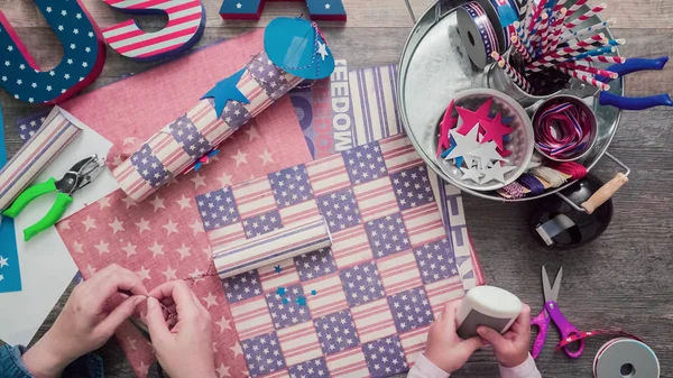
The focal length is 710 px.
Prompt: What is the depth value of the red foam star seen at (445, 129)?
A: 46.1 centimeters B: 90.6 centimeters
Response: B

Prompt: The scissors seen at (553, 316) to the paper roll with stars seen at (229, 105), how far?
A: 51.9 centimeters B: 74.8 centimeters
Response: A

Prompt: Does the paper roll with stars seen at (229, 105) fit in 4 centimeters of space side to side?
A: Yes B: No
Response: B

